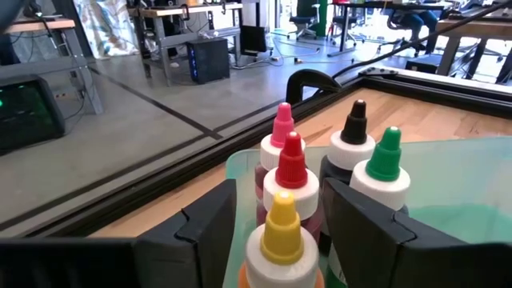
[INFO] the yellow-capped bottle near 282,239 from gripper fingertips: 27 millimetres
